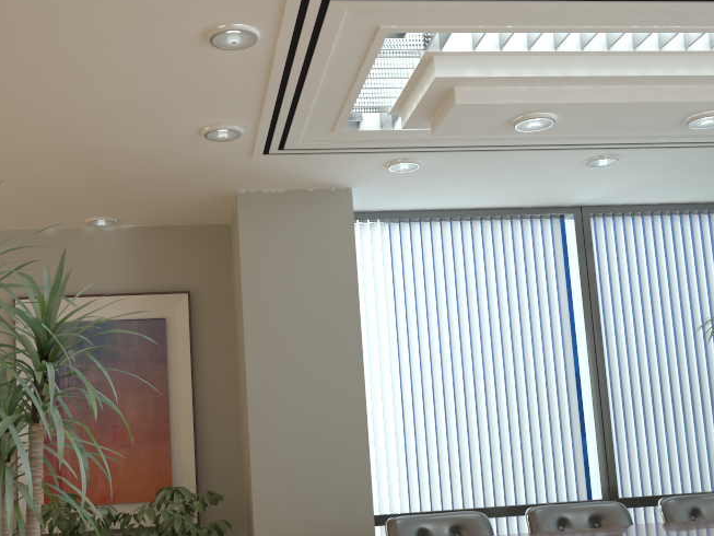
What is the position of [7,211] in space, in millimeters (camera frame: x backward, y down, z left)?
(-6634, -392, 2435)

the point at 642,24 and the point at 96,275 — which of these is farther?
the point at 96,275

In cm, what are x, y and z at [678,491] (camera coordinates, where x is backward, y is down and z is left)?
(-747, 173, -247)

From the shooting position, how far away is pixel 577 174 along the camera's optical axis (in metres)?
6.76

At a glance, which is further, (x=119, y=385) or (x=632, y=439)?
(x=632, y=439)

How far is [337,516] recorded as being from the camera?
245 inches

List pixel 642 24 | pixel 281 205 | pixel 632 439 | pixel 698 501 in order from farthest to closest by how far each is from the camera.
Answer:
pixel 632 439 → pixel 281 205 → pixel 698 501 → pixel 642 24

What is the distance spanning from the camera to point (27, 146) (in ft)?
17.5

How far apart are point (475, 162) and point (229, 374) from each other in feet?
8.04

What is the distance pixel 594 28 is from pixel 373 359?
3493 mm

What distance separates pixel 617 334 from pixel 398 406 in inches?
72.3

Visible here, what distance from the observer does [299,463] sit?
625 cm

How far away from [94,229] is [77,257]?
0.25 meters

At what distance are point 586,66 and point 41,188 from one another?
3.48 m

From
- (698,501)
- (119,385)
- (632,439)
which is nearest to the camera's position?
(698,501)

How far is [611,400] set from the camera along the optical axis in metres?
7.56

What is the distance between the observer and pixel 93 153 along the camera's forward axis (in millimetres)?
5557

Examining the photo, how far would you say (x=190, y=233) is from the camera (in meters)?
7.37

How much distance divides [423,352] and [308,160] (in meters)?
2.04

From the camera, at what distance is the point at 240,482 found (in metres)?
7.07

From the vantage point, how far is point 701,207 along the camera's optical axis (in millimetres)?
7850

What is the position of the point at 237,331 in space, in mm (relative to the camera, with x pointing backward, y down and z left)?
(-7043, 471, 877)

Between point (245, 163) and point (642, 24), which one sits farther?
point (245, 163)
